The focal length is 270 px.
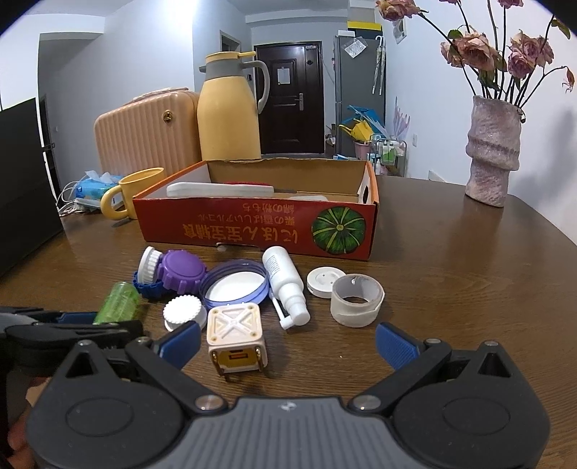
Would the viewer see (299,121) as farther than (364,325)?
Yes

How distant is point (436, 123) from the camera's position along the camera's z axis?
3.924 ft

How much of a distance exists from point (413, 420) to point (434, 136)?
1634 millimetres

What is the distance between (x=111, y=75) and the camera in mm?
2133

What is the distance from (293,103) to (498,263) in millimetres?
4621

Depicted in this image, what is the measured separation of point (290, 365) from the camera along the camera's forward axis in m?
0.189

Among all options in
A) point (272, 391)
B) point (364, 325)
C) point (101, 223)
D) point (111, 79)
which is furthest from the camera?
point (111, 79)

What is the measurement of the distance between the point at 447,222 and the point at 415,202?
88 millimetres

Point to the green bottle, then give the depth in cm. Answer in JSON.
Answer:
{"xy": [117, 301], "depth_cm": 20.7}

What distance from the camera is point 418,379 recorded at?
64 mm

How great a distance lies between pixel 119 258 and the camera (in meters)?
0.332

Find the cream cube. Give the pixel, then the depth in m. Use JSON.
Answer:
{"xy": [238, 337], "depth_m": 0.173}

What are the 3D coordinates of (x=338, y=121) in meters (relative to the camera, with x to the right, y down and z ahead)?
(0.550, -1.554, 2.684)

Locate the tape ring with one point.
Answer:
(356, 299)

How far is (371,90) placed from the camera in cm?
241.2

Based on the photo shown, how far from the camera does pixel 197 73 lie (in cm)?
221.9

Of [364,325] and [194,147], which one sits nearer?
[364,325]

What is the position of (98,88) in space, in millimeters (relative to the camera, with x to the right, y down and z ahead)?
(-2434, -2192, 2226)

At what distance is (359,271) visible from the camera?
0.940ft

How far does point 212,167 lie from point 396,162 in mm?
1744
